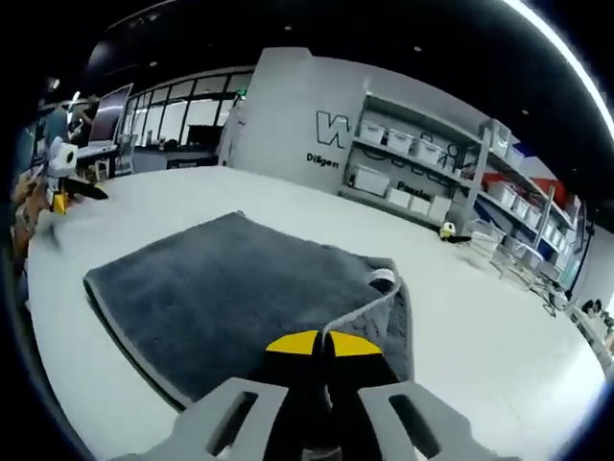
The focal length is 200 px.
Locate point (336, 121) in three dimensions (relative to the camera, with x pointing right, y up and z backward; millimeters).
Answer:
(252, 1611, -2445)

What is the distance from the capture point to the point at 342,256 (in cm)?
34.7

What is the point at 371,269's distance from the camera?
0.34 m

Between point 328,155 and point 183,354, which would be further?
point 328,155

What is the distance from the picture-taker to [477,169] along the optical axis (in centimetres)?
166.5

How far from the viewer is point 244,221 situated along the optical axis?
0.39 metres

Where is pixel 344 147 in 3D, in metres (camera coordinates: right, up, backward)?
(0.367, 1.244, -2.548)

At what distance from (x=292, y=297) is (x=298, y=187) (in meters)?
0.88

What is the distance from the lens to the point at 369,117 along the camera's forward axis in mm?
2320

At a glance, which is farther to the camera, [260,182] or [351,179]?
[351,179]

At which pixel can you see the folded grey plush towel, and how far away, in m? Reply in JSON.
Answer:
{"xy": [239, 298], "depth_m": 0.204}

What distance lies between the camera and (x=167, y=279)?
0.609ft

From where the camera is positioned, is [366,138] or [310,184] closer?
[366,138]

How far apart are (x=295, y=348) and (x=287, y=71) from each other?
3.28 m

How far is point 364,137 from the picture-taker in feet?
6.75

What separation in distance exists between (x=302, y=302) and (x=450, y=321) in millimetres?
257

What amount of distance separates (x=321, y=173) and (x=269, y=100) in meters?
1.37

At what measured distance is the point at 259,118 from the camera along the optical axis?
8.095 feet
